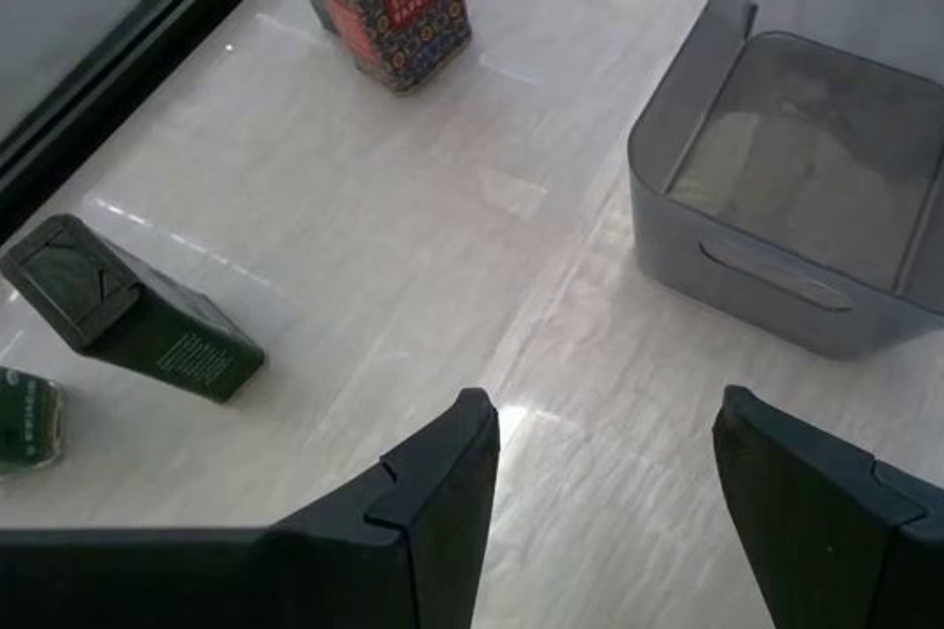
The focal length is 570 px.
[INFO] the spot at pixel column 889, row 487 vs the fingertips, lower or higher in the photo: Lower
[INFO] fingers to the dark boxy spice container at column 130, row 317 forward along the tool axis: 89 mm
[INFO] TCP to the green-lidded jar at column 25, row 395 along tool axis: 124 mm
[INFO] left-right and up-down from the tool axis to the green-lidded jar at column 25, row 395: Left by 244 mm, then down by 61 mm
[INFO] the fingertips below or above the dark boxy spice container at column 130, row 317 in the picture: Below
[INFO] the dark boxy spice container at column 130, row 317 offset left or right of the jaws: Left by 159 mm
